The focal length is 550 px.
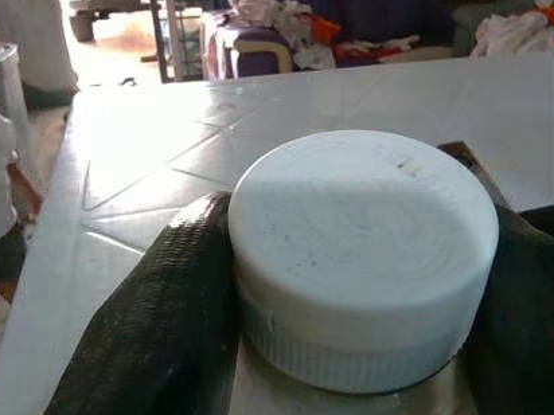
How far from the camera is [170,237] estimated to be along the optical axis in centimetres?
7.6

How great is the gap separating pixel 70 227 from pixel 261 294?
0.38 meters

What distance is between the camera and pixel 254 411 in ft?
0.27

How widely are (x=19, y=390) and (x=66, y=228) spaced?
159mm

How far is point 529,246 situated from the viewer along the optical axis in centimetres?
6.9

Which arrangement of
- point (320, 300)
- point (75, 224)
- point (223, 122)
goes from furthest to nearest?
point (223, 122)
point (75, 224)
point (320, 300)

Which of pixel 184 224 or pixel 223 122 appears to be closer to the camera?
pixel 184 224

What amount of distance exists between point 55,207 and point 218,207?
409 mm

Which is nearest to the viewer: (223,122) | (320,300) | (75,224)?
(320,300)

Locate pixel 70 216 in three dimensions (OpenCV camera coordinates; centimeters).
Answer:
(-16.0, 0.7, 43.6)

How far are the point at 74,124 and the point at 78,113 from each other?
3.6 centimetres

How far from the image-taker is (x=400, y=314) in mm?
64

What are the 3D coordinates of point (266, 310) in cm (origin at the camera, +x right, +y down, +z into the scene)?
(-0.1, 1.3, 7.1)

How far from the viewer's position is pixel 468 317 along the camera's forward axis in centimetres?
7.0

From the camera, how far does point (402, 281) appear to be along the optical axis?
0.215 ft

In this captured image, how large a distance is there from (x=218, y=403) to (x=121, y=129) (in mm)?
574

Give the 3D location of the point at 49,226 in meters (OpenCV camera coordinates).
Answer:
(-0.173, 0.014, 0.428)

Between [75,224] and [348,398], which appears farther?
[75,224]

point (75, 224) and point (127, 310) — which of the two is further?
point (75, 224)

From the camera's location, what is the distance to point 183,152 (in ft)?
1.79

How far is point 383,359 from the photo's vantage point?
0.07 metres

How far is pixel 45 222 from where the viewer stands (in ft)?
1.43
